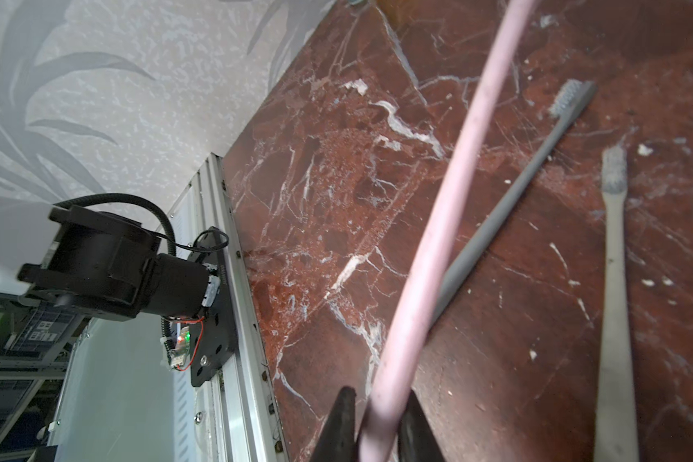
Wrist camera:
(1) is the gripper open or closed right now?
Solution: it's closed around a pink stick-like handle.
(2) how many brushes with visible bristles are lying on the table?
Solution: two brushes
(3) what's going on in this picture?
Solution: a gripper holds a long pink handle over a reddish-brown marbled surface with toothbrushes lying on it, next to a metal frame with a black motor-like device and some wiring.
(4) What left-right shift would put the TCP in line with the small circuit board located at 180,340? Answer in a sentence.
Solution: That's 24 centimeters to the left.
